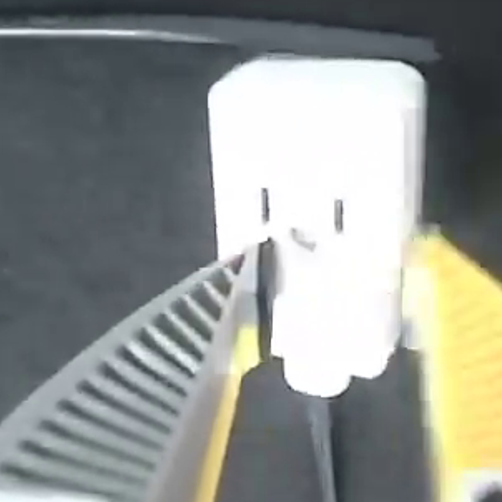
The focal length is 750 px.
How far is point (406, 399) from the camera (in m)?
0.145
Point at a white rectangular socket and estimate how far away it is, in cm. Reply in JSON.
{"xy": [314, 137], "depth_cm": 11.0}
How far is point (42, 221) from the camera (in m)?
0.137
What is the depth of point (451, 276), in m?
0.112
